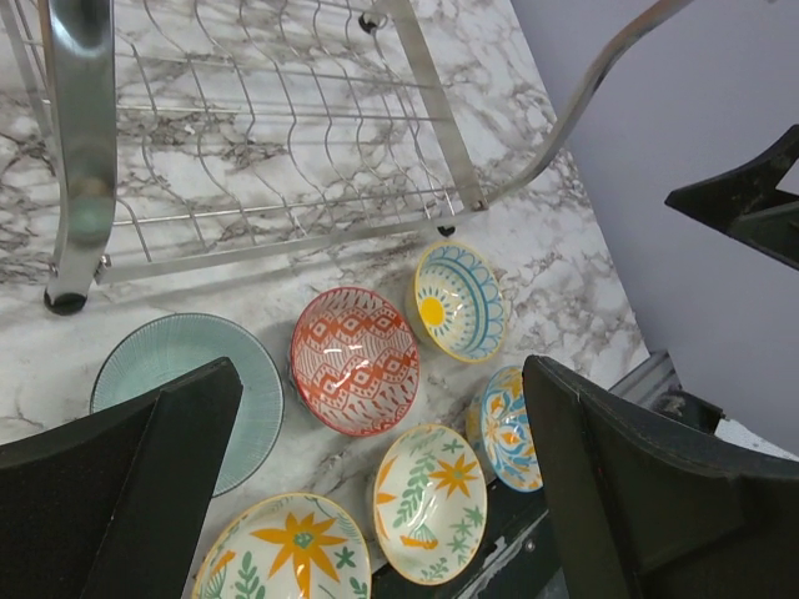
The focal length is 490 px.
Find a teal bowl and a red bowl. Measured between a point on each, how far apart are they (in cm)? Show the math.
Teal bowl: pixel (172, 343), depth ≈ 31.7 cm
Red bowl: pixel (353, 356), depth ≈ 43.2 cm
Gap in the image plane ≈ 10.8 cm
Depth gap = 43.2 - 31.7 = 11.5 cm
Straight-line distance = √(gap in the image plane² + depth gap²) = √(10.8² + 11.5²) = 15.8 cm
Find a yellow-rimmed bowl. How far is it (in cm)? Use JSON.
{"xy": [456, 311], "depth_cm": 52.9}
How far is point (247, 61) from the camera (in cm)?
46.3
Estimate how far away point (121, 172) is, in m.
0.36
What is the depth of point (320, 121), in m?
0.50
